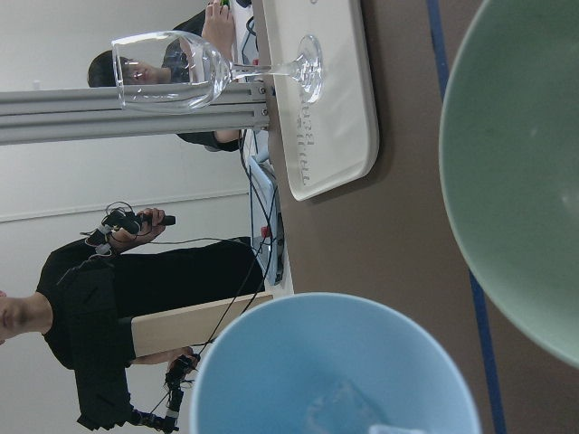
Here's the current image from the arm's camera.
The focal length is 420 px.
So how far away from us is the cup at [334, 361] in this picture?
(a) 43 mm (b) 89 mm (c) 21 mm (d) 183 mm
d

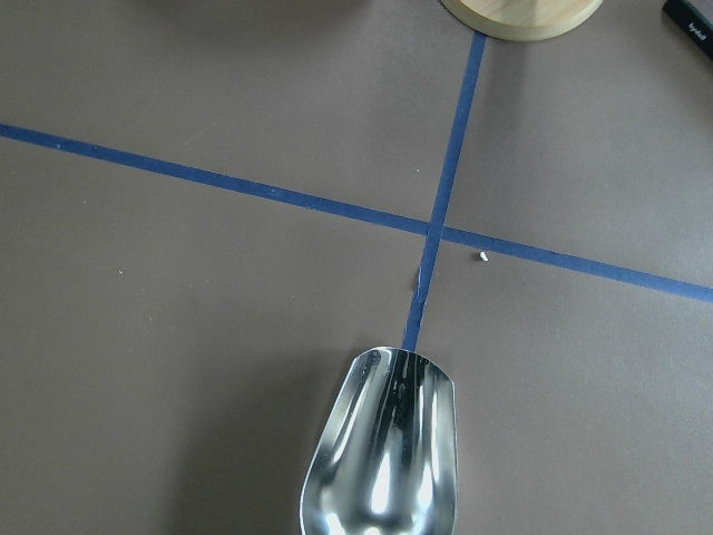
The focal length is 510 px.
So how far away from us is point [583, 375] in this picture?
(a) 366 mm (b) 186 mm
a

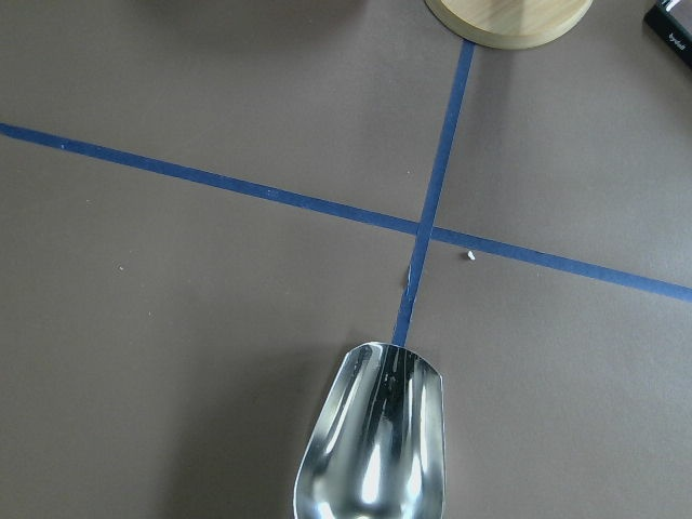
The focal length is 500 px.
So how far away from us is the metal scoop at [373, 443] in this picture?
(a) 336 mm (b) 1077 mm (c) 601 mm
a

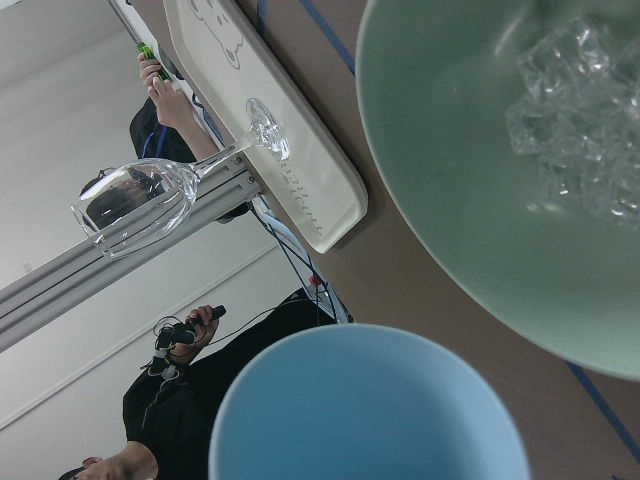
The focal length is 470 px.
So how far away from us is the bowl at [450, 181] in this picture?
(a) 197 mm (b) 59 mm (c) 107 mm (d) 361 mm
a

